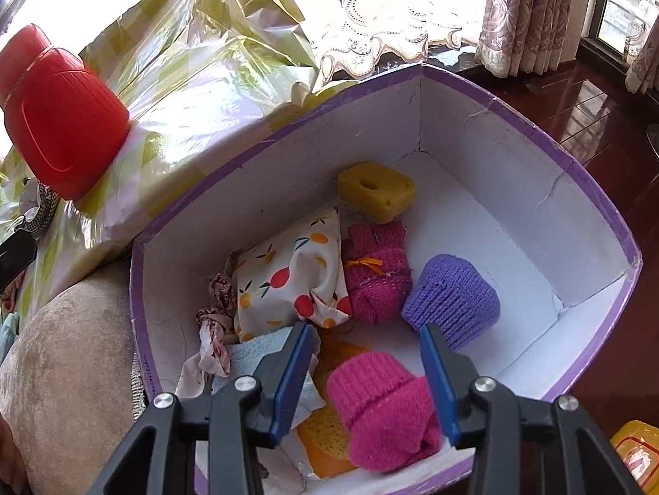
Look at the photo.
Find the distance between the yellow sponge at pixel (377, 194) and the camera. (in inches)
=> Roughly 9.8 in from the viewpoint.
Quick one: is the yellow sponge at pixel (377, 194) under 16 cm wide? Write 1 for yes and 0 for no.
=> 1
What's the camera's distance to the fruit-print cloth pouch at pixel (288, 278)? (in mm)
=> I'd say 201 mm.
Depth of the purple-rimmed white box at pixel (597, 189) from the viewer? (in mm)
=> It's roughly 144 mm from the lens.
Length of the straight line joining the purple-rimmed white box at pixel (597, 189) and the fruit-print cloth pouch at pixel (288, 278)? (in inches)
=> Roughly 8.9 in.
